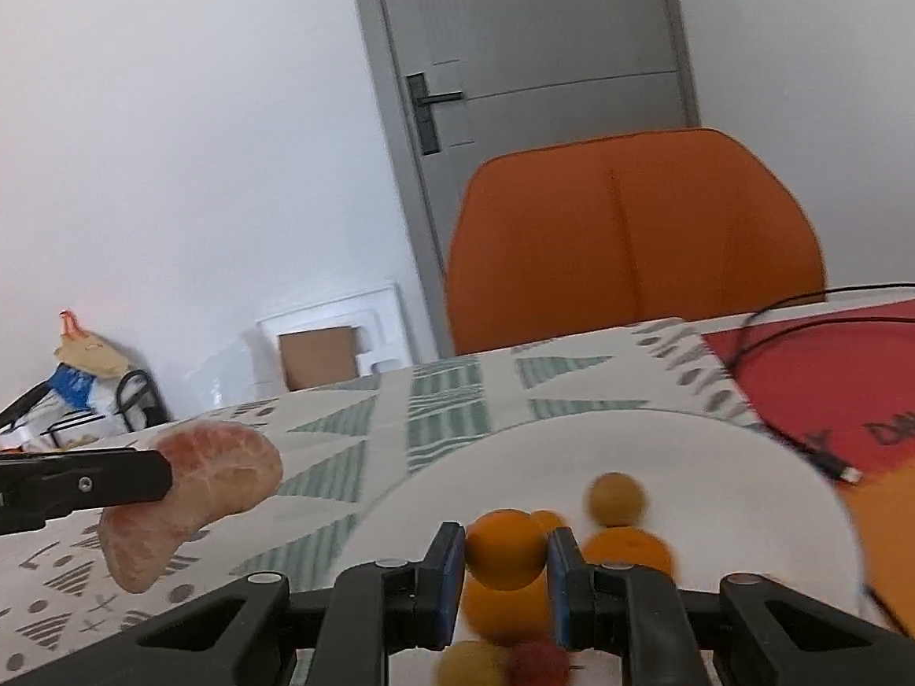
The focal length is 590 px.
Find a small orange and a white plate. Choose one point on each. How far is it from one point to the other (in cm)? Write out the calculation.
Small orange: pixel (504, 550), depth ≈ 12.8 cm
White plate: pixel (769, 499), depth ≈ 22.7 cm
Offset across the image ≈ 11.0 cm
Depth offset = 22.7 - 12.8 = 9.9 cm
Total distance = √(offset across the image² + depth offset²) = √(11.0² + 9.9²) = 14.8 cm
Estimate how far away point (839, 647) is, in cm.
6.8
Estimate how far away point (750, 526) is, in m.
0.227
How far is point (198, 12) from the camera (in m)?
1.283
